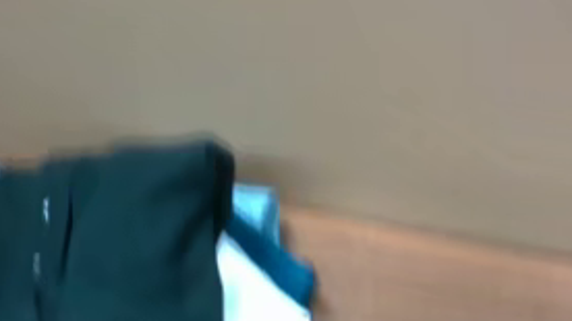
Input: which one closer to camera, pixel x=508, y=179 or pixel x=264, y=315?
Output: Pixel x=264, y=315, it seems.
Input: How much distance separates the camera from pixel x=392, y=88 in centimeters?
Output: Looks like 49.9 cm.
Input: What distance is pixel x=533, y=133 from the camera at in centimeters?
Output: That's 50.6 cm.
Input: If I drew a straight line from pixel x=311, y=164 to pixel x=264, y=315, how long would it be in centimeters?
Output: 16.7 cm
Input: What's the range from the camera to pixel x=552, y=164 in centimeters?
Output: That's 52.5 cm.
